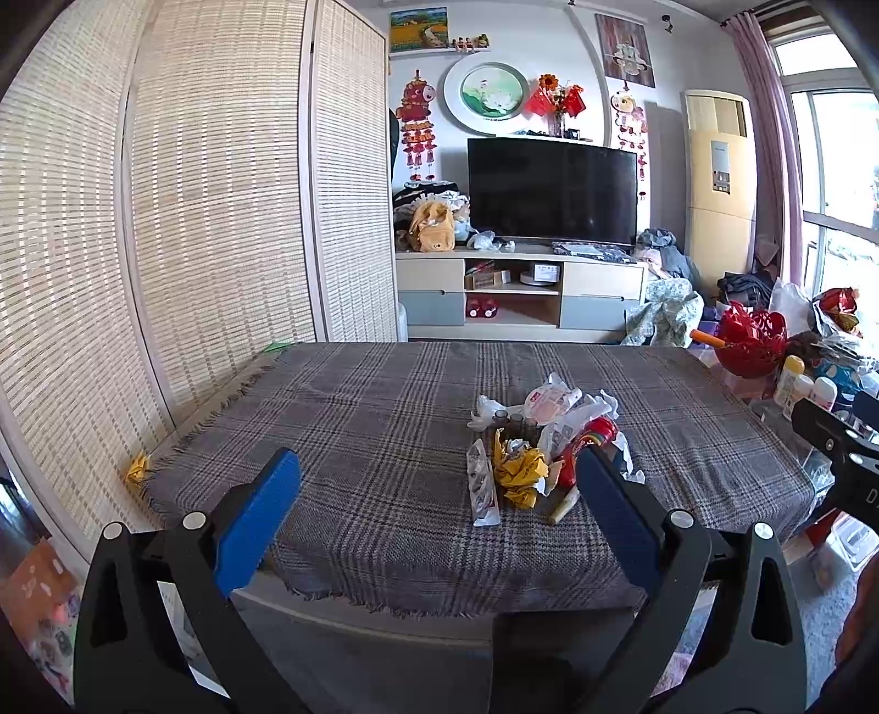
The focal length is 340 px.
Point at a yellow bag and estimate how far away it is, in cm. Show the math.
Location: (432, 229)
Edge pixels: (410, 226), (454, 226)
Size in the image = 454 - 410 = 44 px
True size ≈ 22.7 cm
Distance from the camera = focal length · true size / size in the image = 340 · 22.7 / 44 = 175.4 cm
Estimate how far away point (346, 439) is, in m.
0.45
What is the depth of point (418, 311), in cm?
177.9
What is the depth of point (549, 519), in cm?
30.7
